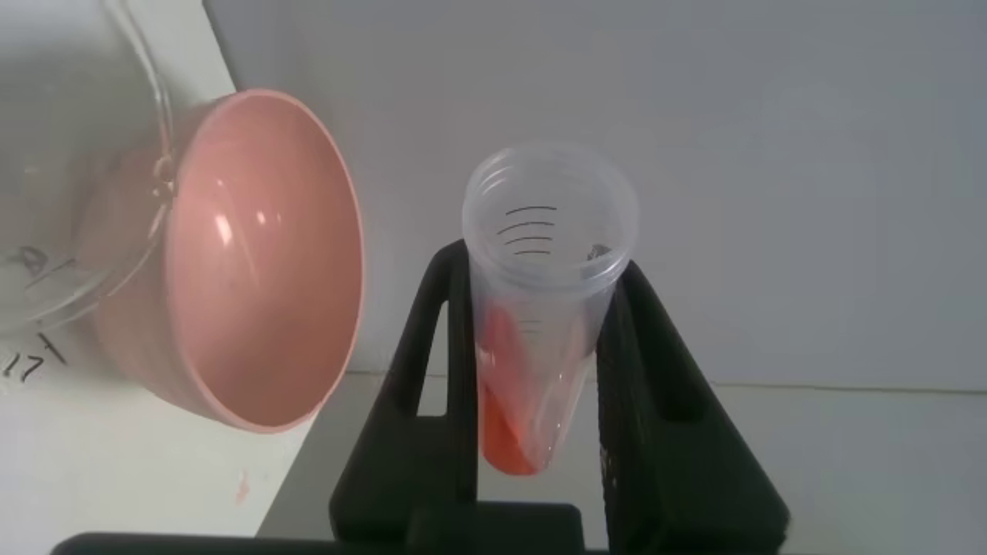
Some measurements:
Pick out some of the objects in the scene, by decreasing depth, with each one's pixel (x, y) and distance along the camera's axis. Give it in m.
1. pink bowl: [245, 315], 0.261 m
2. clear glass bowl: [87, 191], 0.202 m

